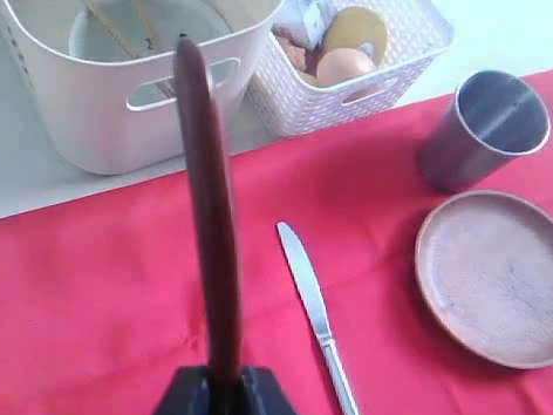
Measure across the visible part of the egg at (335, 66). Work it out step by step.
Physical size ≈ 4.1 cm
Opposite edges: (317, 73), (367, 56)
Apparent size = sqrt((367 - 317)^2 + (73 - 56)^2) = 53 px
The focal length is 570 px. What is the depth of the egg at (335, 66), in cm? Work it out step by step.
Depth = focal length * physical size / apparent size = 570 * 4.1 / 53 = 44.1 cm
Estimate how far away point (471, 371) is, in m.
0.439
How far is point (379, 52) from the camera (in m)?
0.494
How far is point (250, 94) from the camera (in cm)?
50.2
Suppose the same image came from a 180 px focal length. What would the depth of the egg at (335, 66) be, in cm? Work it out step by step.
Depth = focal length * physical size / apparent size = 180 * 4.1 / 53 = 13.9 cm
